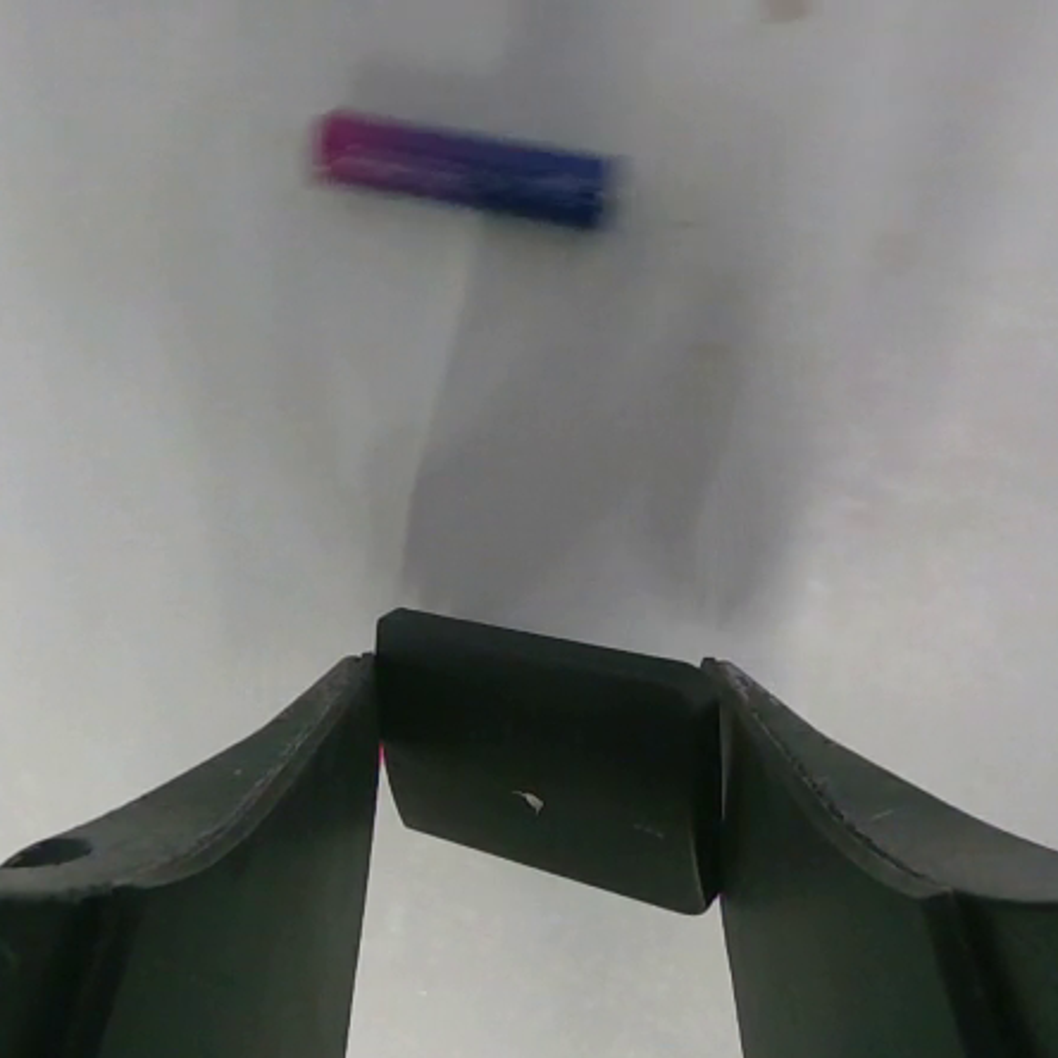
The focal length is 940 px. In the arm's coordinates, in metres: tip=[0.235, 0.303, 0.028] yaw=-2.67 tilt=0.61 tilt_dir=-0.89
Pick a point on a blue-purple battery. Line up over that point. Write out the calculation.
Blue-purple battery: at (501, 177)
Spot straight below the gripper: (543, 683)
Offset right in the picture ≈ -0.005 m
Offset up in the picture ≈ 0.076 m
Picture right, in the arm's axes = (cos(yaw), sin(yaw)) = (cos(-2.67), sin(-2.67)) = (-0.891, -0.454)
Picture up, in the arm's axes = (-sin(yaw), cos(yaw)) = (0.454, -0.891)
Move = offset right * picture right + offset up * picture up = -0.005 * (-0.891, -0.454) + 0.076 * (0.454, -0.891) = (0.039, -0.065) m
New position = tip + move = (0.235, 0.303) + (0.039, -0.065) = (0.274, 0.238) m
Distance to move = sqrt(0.039^2 + (-0.065)^2) = 0.076 m
Lined up before the move (within 0.02 m)? 0.076 >= 0.02, so no
